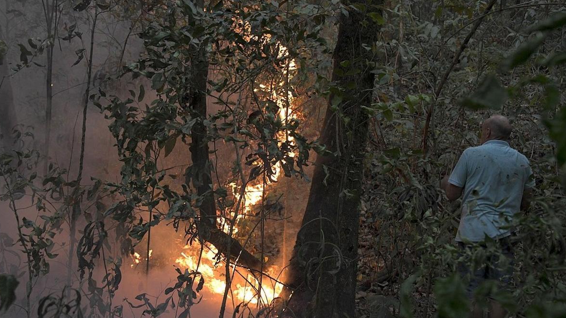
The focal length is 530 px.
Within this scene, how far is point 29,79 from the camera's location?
375 centimetres

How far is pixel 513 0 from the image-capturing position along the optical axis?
7454 millimetres

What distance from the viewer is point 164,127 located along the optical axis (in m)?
2.81

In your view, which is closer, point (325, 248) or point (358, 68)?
point (358, 68)

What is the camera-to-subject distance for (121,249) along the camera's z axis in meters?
3.51

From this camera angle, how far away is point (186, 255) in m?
4.29

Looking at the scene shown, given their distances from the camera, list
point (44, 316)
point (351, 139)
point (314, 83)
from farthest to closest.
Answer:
point (314, 83) > point (44, 316) > point (351, 139)

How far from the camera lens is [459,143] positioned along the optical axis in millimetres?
4384

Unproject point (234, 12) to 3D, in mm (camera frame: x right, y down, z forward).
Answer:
(-270, -809, 2918)

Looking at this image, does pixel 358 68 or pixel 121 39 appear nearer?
pixel 358 68

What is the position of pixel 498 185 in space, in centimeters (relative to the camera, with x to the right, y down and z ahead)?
(135, 17, 334)

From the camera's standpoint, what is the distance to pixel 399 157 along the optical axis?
3.01 meters

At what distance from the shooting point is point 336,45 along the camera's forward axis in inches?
152

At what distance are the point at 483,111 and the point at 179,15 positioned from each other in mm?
2744

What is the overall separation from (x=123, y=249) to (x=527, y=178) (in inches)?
104

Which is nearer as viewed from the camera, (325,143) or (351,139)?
(351,139)

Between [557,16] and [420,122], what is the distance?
364cm

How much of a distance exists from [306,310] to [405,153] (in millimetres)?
1423

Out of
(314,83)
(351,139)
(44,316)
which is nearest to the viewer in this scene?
(351,139)

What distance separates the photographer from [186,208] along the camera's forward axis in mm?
2891

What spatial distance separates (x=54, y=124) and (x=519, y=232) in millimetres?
3232

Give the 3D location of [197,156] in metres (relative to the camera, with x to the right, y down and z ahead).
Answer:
(-0.59, -0.02, 3.64)

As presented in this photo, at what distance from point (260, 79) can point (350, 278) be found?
5.84ft
